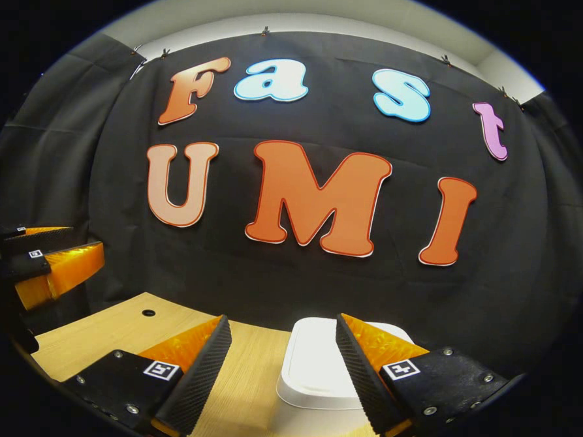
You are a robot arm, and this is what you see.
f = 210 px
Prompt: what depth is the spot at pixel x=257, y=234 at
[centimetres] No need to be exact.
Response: 55 centimetres.

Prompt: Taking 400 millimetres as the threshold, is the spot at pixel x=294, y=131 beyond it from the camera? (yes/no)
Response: Yes.

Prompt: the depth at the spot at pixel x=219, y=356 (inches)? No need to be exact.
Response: 4 inches.

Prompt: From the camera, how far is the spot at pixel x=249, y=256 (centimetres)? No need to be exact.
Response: 58 centimetres.

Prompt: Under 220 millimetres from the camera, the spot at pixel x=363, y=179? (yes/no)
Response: No.

